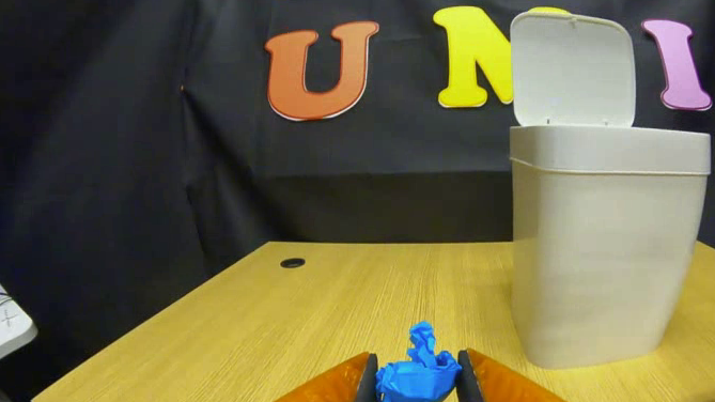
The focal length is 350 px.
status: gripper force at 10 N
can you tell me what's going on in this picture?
a gripper with orange fingers is holding something small and blue in front of a table with an open white container, with colorful letters on a black backdrop behind it.

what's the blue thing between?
the gripper's fingers

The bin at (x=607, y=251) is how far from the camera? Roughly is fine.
220 mm.

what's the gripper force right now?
10 N

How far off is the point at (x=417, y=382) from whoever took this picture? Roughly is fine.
110 mm.

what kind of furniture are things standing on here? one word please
table

